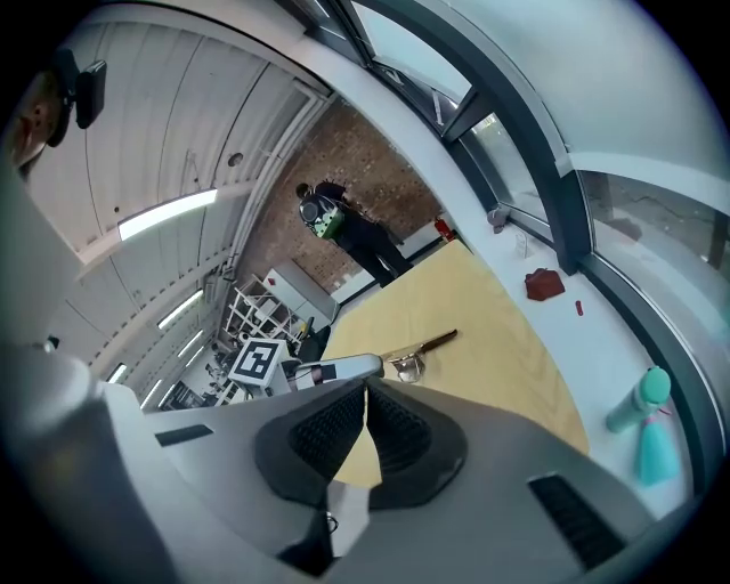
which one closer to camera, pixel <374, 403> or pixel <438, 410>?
pixel <438, 410>
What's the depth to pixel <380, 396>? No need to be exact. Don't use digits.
nine centimetres
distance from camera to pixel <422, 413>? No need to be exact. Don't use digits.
six centimetres
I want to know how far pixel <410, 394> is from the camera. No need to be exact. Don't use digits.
eight centimetres
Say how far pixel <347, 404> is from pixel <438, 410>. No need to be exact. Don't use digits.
five centimetres
